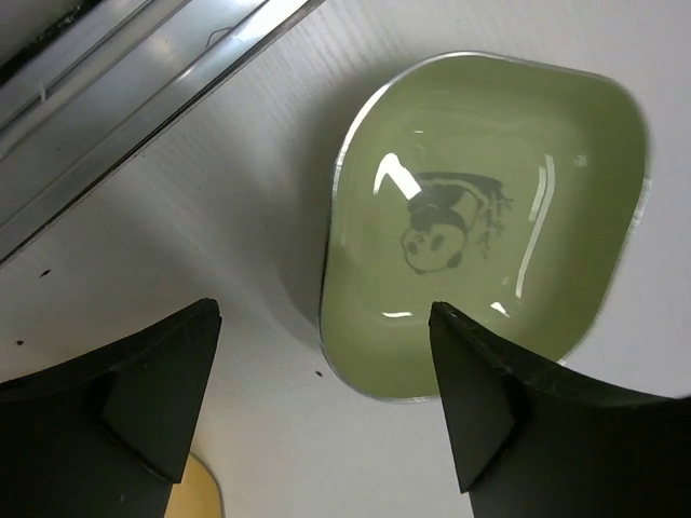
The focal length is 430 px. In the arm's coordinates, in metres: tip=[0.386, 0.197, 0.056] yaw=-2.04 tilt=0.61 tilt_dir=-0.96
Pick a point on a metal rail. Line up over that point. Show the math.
Metal rail: at (130, 97)
Going straight down, the gripper lands at: (295, 267)
Gap right in the picture ~ -0.059 m
Gap up in the picture ~ 0.071 m
Picture right, in the arm's axes = (cos(yaw), sin(yaw)) = (cos(-2.04), sin(-2.04)) = (-0.452, -0.892)
Picture up, in the arm's axes = (-sin(yaw), cos(yaw)) = (0.892, -0.452)
Move = gap right * picture right + gap up * picture up = -0.059 * (-0.452, -0.892) + 0.071 * (0.892, -0.452) = (0.090, 0.021) m
Goal = tip + move = (0.386, 0.197) + (0.090, 0.021) = (0.476, 0.218) m
Distance to move = sqrt(0.090**2 + 0.021**2) = 0.092 m
Already lined up (within 0.02 m)? 0.092 >= 0.02, so no
